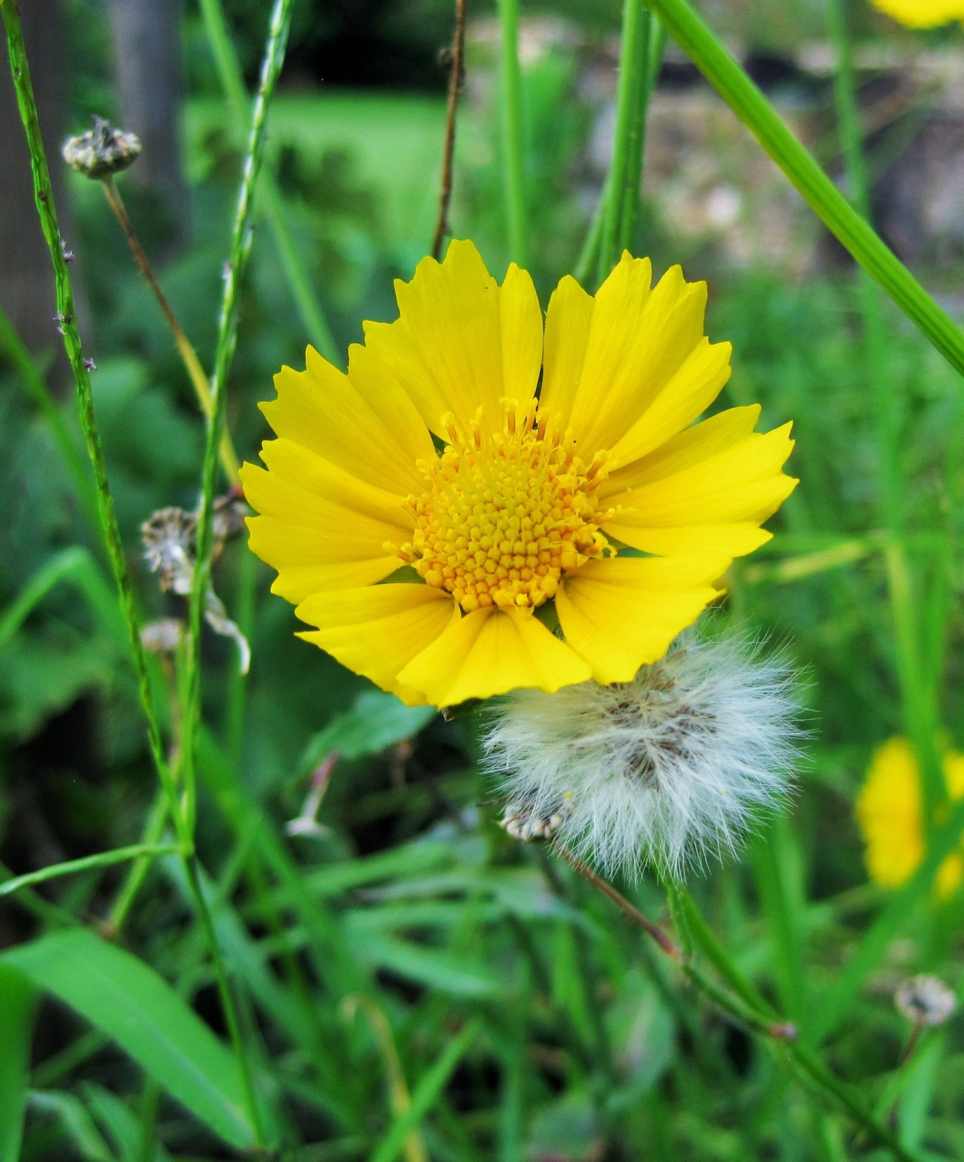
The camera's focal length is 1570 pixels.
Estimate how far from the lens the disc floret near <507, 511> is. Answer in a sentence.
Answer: The disc floret near <507, 511> sits about 14.6 cm away.
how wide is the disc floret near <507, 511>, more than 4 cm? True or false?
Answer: false
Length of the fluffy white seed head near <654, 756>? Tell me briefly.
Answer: Estimated 2.5 cm.
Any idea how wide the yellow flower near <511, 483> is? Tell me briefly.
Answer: Somewhere near 4.9 cm.
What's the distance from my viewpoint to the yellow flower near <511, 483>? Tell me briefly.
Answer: Maybe 14.6 cm.
